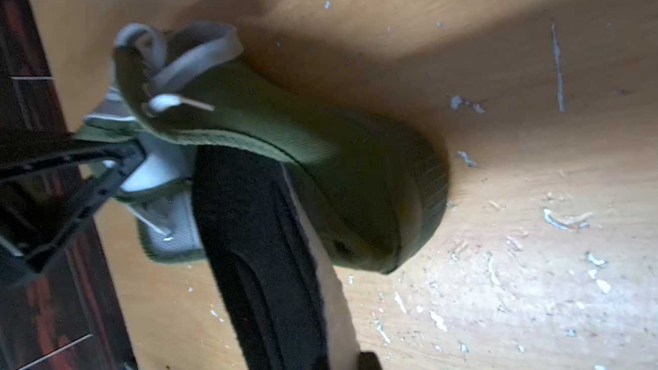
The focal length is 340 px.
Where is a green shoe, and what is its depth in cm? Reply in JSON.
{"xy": [367, 169], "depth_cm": 14.7}
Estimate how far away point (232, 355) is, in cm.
37.0
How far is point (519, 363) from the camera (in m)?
0.166
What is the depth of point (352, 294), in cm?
23.0
